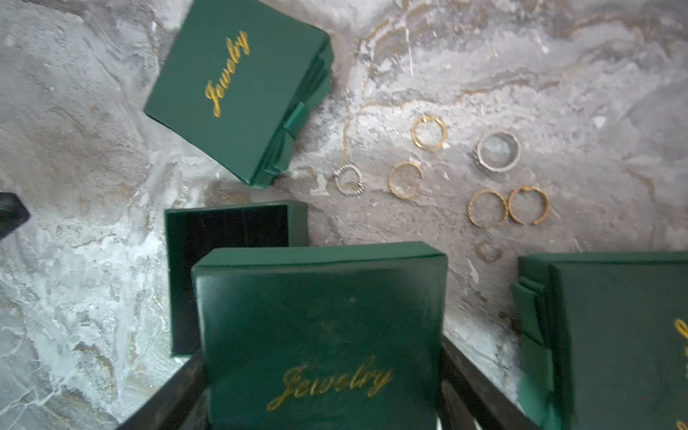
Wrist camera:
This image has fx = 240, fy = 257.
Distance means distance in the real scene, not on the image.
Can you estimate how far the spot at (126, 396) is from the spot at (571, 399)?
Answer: About 28.0 cm
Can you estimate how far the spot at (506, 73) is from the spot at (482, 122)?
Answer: About 2.8 cm
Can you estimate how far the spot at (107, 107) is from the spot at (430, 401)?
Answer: About 28.3 cm
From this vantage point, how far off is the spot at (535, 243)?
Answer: About 13.4 cm
